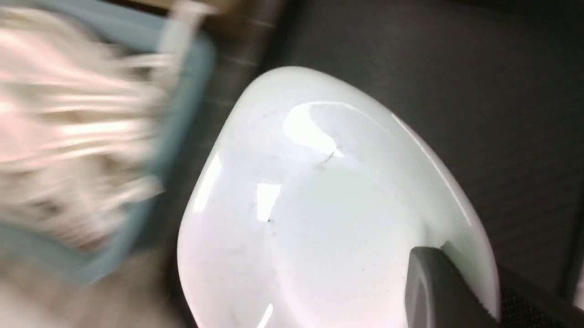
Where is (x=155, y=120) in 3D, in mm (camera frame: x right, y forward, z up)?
(-109, 326, 38)

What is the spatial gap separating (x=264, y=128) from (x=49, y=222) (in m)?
0.284

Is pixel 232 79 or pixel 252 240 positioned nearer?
pixel 252 240

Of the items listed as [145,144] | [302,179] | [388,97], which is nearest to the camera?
[302,179]

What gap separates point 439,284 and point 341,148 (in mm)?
64

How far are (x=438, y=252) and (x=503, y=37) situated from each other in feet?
1.056

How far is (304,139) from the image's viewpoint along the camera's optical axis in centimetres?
15.7

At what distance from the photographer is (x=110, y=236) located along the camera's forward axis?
1.015ft

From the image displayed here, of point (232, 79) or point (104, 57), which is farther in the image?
point (232, 79)

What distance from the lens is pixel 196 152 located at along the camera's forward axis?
1.331 feet

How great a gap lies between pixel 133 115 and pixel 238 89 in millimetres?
111

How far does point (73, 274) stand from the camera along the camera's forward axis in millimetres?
314

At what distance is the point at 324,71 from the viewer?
0.396 meters

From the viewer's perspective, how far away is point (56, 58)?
1.195 feet

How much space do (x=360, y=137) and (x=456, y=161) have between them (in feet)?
0.761

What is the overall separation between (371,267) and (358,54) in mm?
287

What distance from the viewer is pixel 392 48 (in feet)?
1.264

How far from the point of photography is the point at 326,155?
0.153 m

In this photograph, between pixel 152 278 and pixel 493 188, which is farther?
pixel 152 278

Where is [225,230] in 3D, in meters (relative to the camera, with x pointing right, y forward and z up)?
(-0.029, 0.174, -0.026)

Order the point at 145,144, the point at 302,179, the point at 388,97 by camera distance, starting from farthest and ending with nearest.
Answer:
the point at 388,97, the point at 145,144, the point at 302,179

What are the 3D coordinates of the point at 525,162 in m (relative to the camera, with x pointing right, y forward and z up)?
(0.183, 0.328, 0.005)

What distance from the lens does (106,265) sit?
30.9 centimetres
